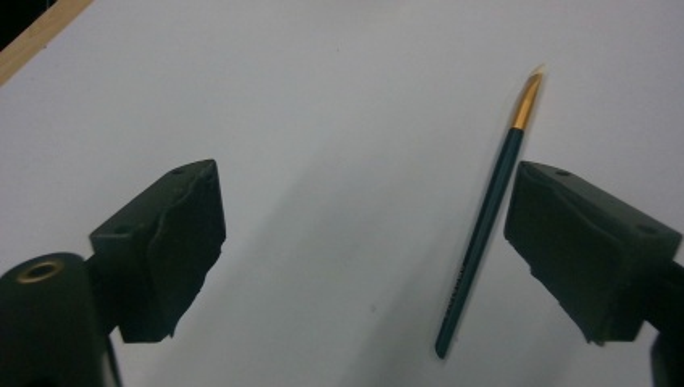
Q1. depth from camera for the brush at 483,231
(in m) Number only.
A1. 0.159

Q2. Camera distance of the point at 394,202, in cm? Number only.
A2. 17.4

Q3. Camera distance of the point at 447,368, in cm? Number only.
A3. 14.1

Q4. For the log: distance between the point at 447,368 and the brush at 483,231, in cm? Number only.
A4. 6.0

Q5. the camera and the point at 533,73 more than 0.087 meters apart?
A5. yes

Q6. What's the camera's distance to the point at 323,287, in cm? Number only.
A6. 16.6

